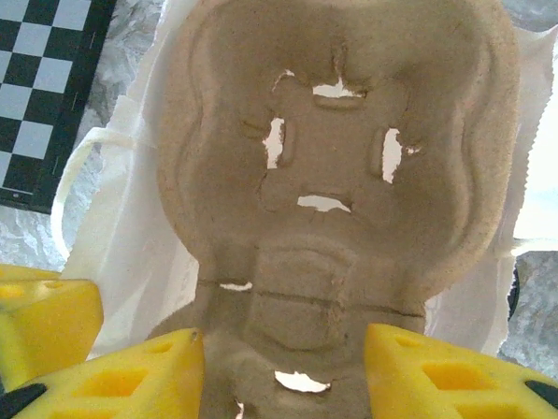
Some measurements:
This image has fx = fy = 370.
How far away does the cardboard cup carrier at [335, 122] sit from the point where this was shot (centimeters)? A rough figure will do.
12 centimeters
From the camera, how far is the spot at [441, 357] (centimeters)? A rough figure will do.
7 centimeters
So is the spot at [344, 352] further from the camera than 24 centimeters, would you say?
No
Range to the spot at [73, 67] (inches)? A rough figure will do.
17 inches
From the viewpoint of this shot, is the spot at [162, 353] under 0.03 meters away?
No
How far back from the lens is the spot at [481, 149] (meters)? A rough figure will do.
0.09 meters
